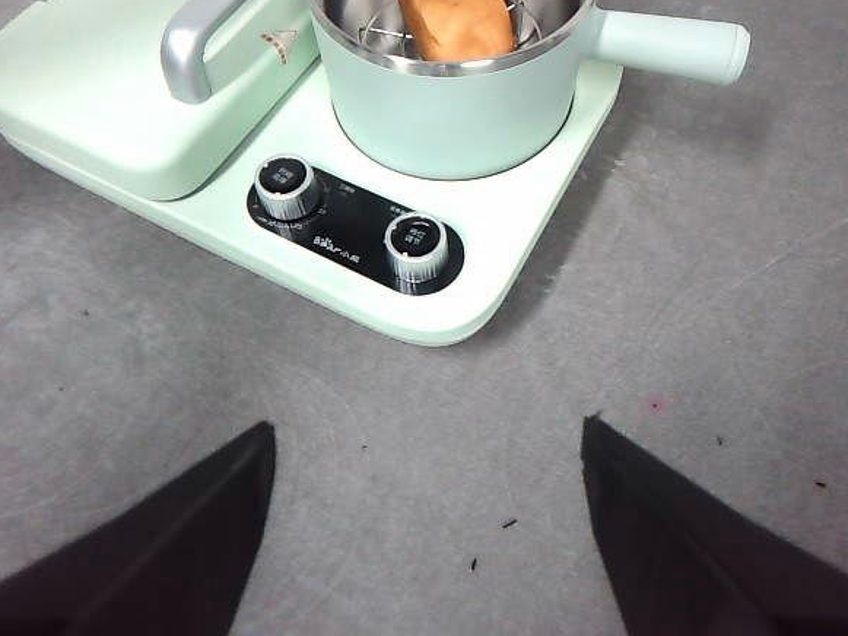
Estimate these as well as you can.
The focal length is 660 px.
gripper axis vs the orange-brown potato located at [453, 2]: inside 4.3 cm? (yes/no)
no
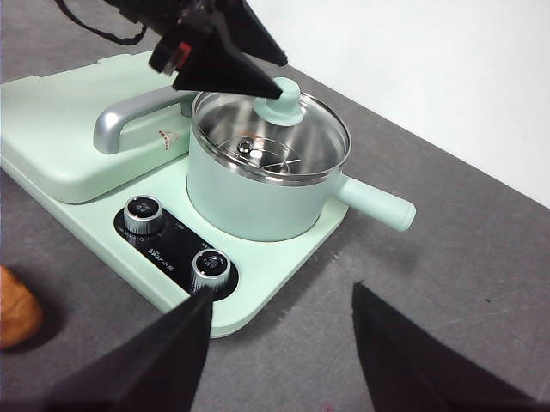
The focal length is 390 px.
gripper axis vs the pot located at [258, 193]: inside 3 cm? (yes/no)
no
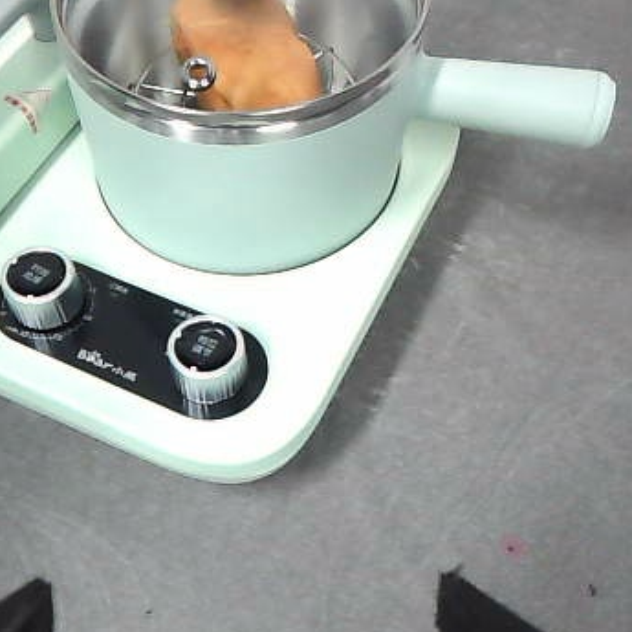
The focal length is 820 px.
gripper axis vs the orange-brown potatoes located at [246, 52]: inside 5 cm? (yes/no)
no
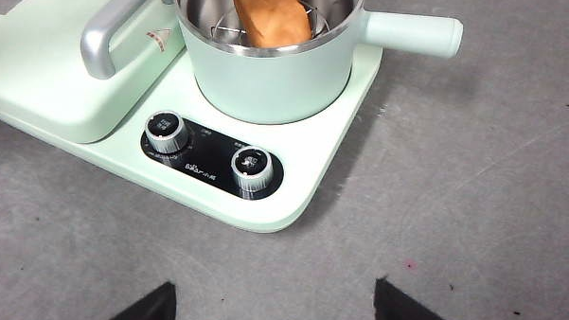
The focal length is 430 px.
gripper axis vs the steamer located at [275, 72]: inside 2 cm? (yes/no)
no
